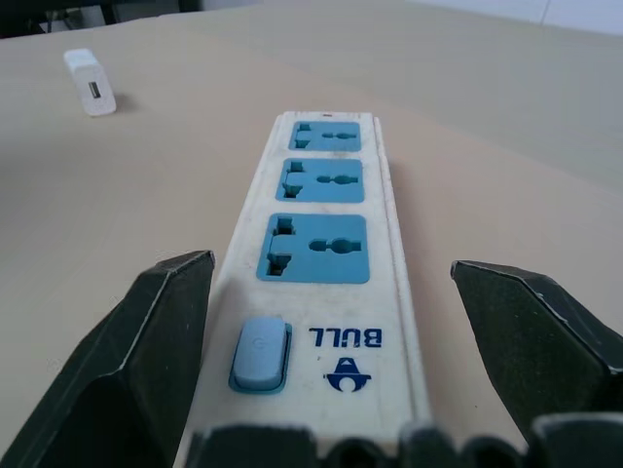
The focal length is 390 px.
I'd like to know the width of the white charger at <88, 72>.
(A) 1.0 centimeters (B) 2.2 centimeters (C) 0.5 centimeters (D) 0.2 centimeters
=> (B) 2.2 centimeters
